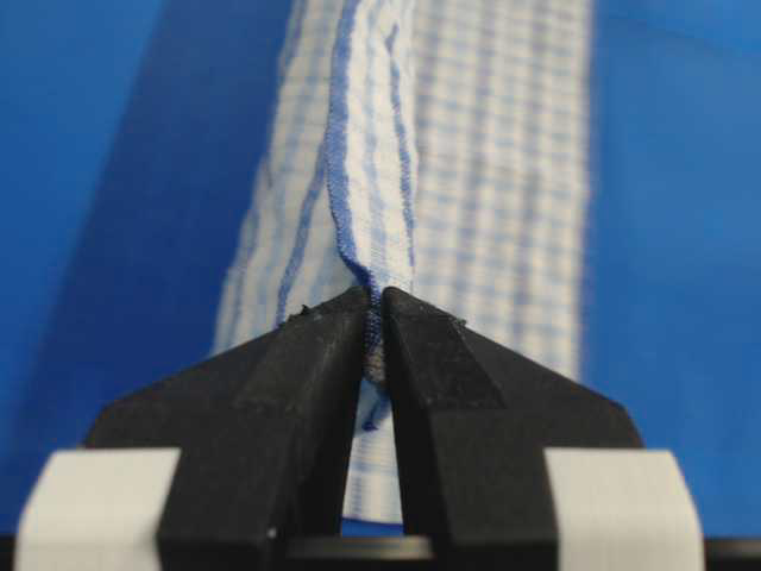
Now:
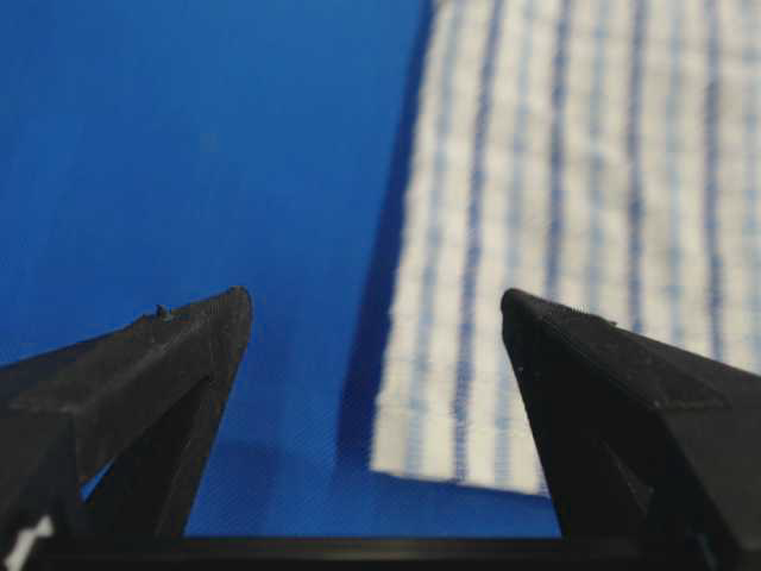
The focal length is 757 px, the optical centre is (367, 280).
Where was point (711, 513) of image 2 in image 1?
on the gripper
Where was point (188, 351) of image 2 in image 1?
on the gripper
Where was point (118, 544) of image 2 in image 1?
on the gripper
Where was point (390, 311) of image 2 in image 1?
hidden
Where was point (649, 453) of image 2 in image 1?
on the gripper
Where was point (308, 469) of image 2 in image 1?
hidden
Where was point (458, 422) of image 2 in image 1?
hidden
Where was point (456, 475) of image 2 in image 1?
hidden
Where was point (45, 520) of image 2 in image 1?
on the gripper
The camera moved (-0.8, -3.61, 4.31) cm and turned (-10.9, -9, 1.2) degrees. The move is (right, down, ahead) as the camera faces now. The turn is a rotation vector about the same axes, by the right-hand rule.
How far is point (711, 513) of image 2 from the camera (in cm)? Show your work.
Same point in image 1: it moves with the camera, so can't triangulate
Estimated depth: about 8.7 cm
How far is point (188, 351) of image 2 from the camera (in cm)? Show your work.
Same point in image 1: it moves with the camera, so can't triangulate
Estimated depth: about 12.8 cm
